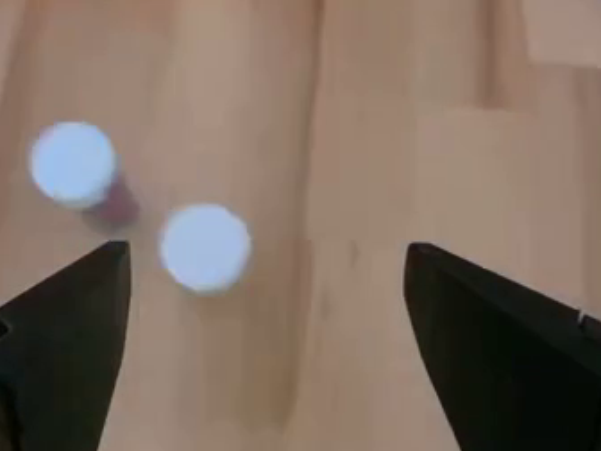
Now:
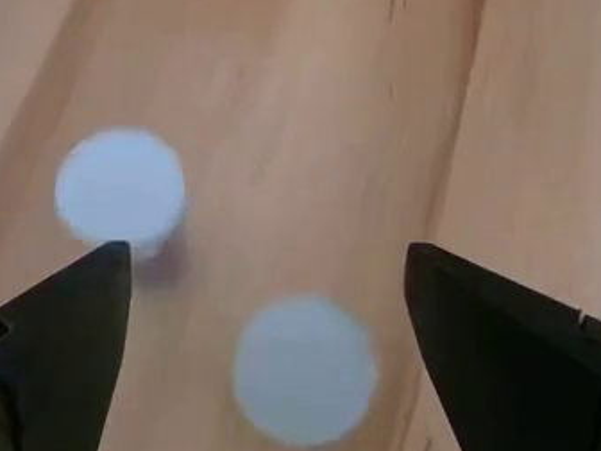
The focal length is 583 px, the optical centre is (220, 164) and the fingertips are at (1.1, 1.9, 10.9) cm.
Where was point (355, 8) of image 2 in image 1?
out of view
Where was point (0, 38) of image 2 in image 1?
out of view
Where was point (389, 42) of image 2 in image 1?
[257, 19]
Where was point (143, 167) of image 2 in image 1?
[86, 145]
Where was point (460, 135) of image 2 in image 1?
[319, 79]
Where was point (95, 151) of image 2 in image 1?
[53, 140]
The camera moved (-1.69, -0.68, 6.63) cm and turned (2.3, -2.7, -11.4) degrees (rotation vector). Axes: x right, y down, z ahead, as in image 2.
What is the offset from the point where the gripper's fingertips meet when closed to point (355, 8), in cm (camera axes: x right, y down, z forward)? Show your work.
Same point in image 1: out of view, so can't triangulate
Depth by eye ≈ 20.6 cm
Right of the camera = (x - centre x) × depth / focal length = (355 - 220) × 20.6 / 583 = 4.8 cm
Down from the camera = (y - centre y) × depth / focal length = (8 - 164) × 20.6 / 583 = -5.5 cm
Offset = (right, down, depth) - fingertips = (4.8, -5.5, 20.6) - (1.1, 1.9, 10.9) = (3.7, -7.4, 9.7) cm
If I closed now, would that point be between the fingertips? no
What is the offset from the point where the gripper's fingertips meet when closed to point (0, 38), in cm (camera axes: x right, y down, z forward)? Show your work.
Same point in image 1: out of view, so can't triangulate
Depth by eye ≈ 20.1 cm
Right of the camera = (x - centre x) × depth / focal length = (0 - 220) × 20.1 / 583 = -7.6 cm
Down from the camera = (y - centre y) × depth / focal length = (38 - 164) × 20.1 / 583 = -4.3 cm
Offset = (right, down, depth) - fingertips = (-7.6, -4.3, 20.1) - (1.1, 1.9, 10.9) = (-8.7, -6.2, 9.2) cm
If I closed now, would that point be between the fingertips? no
